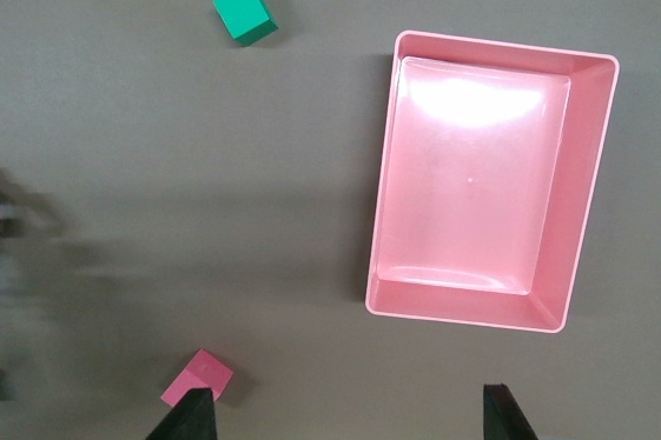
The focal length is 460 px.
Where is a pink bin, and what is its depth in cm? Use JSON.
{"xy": [586, 201], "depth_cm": 53.2}
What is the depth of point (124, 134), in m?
0.608
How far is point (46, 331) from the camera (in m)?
0.677
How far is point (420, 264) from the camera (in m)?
0.645
